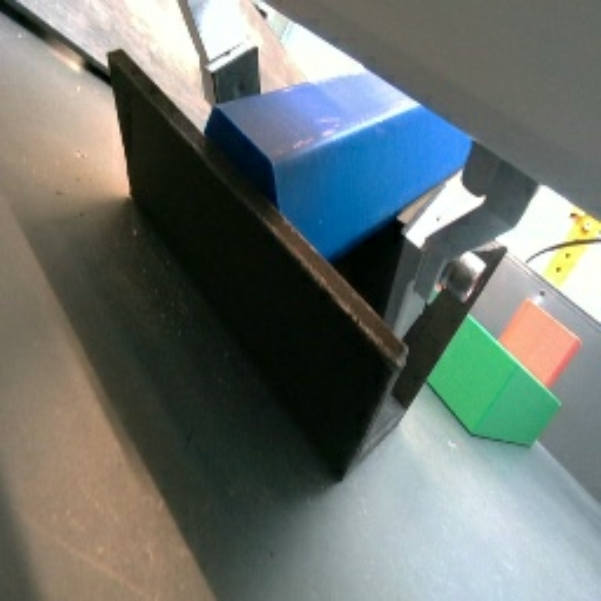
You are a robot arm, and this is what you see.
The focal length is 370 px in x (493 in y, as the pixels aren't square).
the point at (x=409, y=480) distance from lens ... 13.7 cm
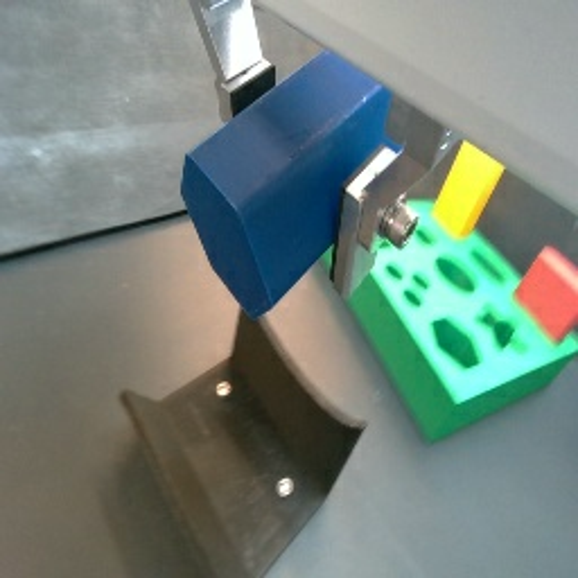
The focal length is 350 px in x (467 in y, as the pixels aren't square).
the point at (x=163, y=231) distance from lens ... 39.9 cm
